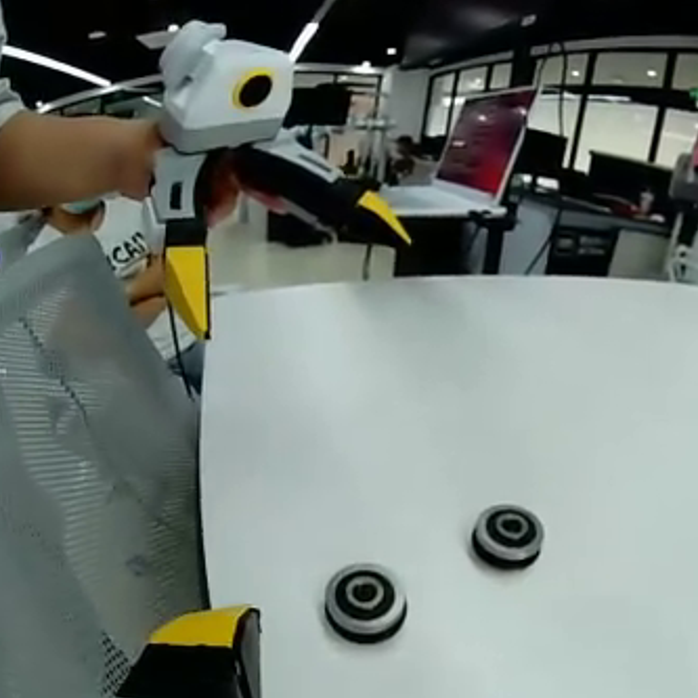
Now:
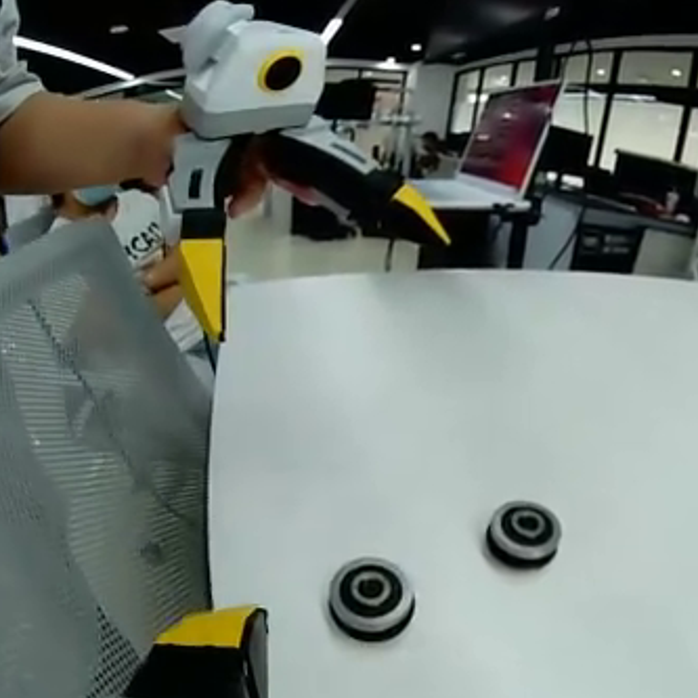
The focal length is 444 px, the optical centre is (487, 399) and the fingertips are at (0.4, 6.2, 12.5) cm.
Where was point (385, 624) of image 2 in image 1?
[379, 626]
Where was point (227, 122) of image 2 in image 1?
[203, 137]
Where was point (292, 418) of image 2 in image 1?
[278, 427]
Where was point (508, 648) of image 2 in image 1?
[497, 647]
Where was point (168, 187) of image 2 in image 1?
[151, 199]
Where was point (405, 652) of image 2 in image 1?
[398, 654]
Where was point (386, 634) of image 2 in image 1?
[380, 636]
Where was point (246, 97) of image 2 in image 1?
[221, 113]
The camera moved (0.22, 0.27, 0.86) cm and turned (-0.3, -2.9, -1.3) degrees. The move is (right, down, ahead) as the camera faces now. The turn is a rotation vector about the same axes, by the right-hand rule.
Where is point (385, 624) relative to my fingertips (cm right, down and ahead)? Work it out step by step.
Same point in image 1: (379, 626)
Lens distortion: too large to triangulate
Depth ≈ 18.6 cm
Right of the camera ≈ -4.8 cm
Down from the camera ≈ 10.6 cm
From the fingertips = (right, down, depth) - fingertips = (-4.8, 10.6, 18.6) - (0.4, 6.2, 12.5) = (-5.2, 4.4, 6.1) cm
Would closing now pinch that exact spot? no
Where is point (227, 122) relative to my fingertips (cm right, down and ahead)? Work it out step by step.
Same point in image 1: (203, 137)
Lens distortion: too large to triangulate
Depth ≈ 17.3 cm
Right of the camera ≈ -14.0 cm
Down from the camera ≈ -14.9 cm
From the fingertips = (right, down, depth) - fingertips = (-14.0, -14.9, 17.3) - (0.4, 6.2, 12.5) = (-14.4, -21.1, 4.8) cm
Would closing now pinch that exact spot? no
